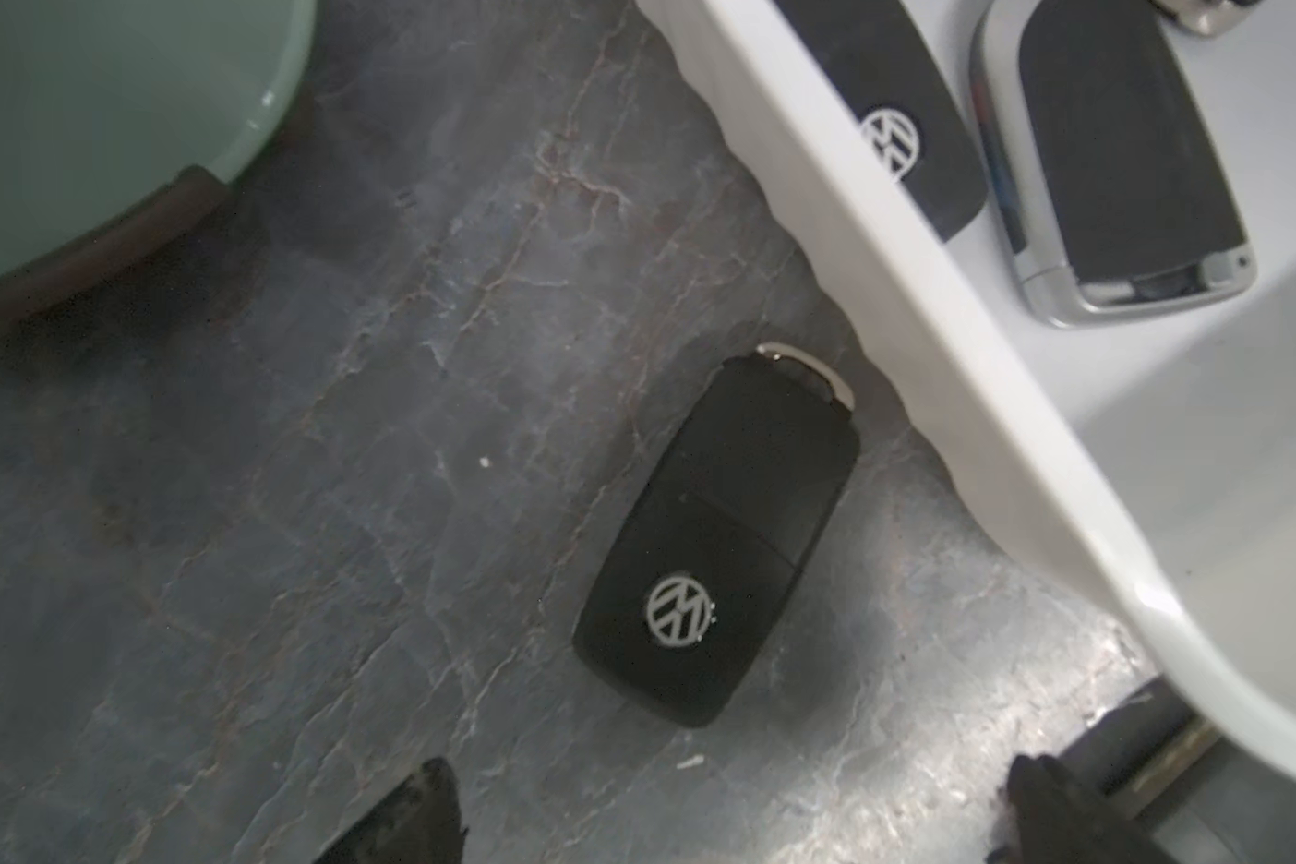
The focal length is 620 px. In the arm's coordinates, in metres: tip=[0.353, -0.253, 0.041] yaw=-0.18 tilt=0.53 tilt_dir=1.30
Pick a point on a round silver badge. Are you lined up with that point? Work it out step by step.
Round silver badge: pixel (678, 610)
Spot straight below the gripper: (727, 704)
Error right in the image ≈ -0.010 m
Error up in the image ≈ 0.022 m
Image right, in the arm's axes = (cos(yaw), sin(yaw)) = (cos(-0.18), sin(-0.18)) = (0.984, -0.179)
Image up, in the arm's axes = (-sin(yaw), cos(yaw)) = (0.179, 0.984)
Move = error right · image right + error up · image up = -0.010 · (0.984, -0.179) + 0.022 · (0.179, 0.984) = (-0.006, 0.023) m
Goal = tip + move = (0.353, -0.253) + (-0.006, 0.023) = (0.347, -0.230) m
Length of the move = √((-0.006)² + 0.023²) = 0.024 m
Lined up (within 0.02 m)? 0.024 ≥ 0.02, so no
